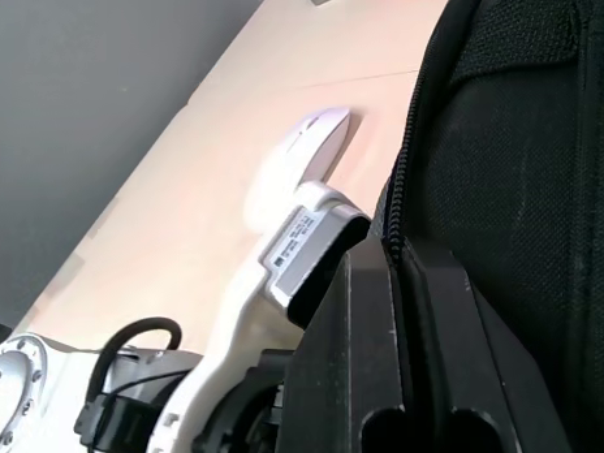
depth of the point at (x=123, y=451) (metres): 0.16
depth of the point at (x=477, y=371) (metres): 0.06
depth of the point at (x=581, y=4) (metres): 0.11
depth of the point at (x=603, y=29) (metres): 0.10
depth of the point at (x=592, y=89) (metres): 0.10
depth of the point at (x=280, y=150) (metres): 0.39
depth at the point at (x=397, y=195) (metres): 0.11
